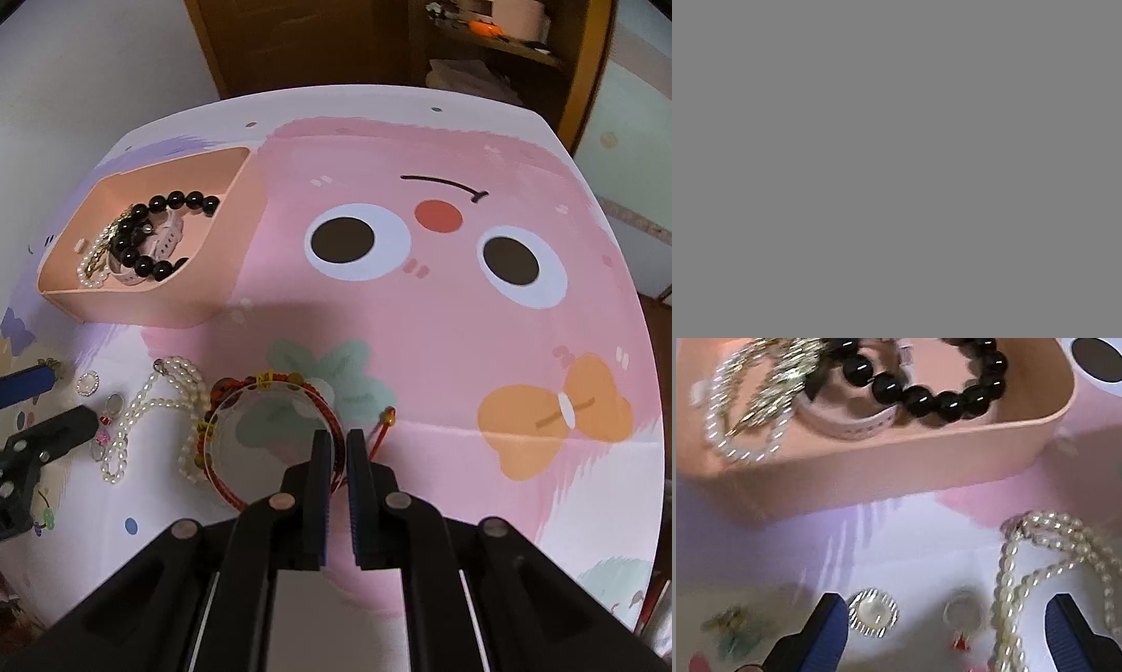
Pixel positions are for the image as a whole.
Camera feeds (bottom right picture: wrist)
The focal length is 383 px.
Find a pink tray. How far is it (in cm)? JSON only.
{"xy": [881, 469], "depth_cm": 14.3}
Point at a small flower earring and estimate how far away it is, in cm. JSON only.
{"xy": [733, 624], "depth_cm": 14.1}
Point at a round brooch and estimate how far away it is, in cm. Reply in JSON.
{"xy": [873, 612], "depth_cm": 15.0}
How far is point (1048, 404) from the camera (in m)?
0.17
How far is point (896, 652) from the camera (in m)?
0.14
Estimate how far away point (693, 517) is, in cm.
15.8
